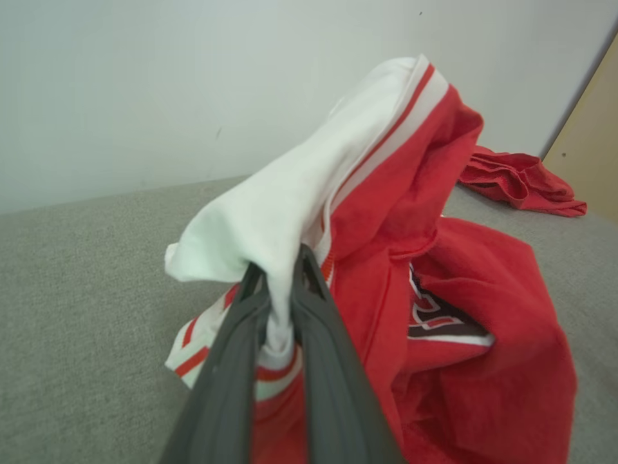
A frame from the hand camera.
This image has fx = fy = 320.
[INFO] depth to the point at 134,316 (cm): 18
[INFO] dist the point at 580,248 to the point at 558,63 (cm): 74
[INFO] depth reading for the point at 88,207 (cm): 28
